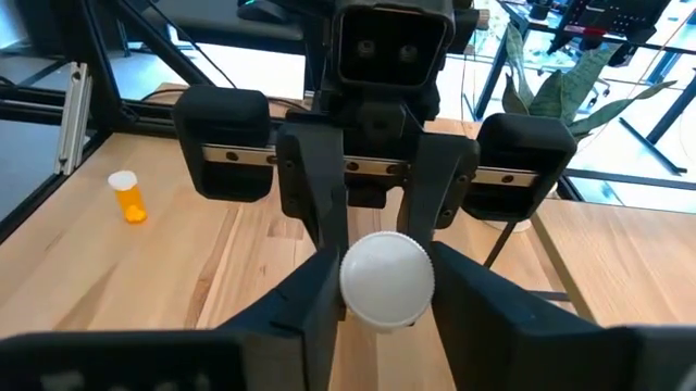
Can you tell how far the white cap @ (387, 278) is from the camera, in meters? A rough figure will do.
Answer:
0.09 meters
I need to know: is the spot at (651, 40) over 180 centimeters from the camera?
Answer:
yes
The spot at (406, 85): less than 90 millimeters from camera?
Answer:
no
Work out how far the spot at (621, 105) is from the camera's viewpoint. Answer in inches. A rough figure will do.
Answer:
15 inches
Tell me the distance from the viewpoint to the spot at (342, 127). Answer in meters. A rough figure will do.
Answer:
0.17 meters
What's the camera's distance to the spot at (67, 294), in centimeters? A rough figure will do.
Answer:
34 centimeters
